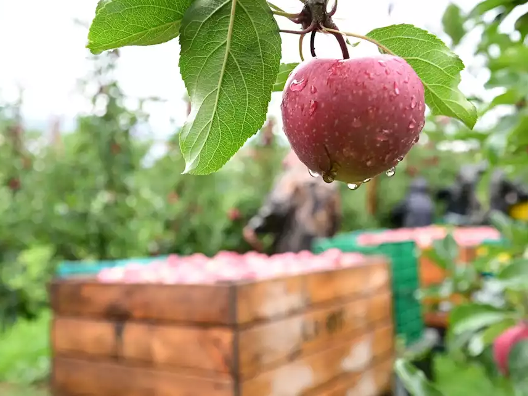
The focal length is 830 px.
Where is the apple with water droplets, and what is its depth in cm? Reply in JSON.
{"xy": [353, 114], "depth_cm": 45.0}
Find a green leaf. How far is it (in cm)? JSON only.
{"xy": [227, 64], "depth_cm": 44.5}
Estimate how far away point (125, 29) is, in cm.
44.4
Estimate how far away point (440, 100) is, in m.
0.467
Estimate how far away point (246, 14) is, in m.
0.446
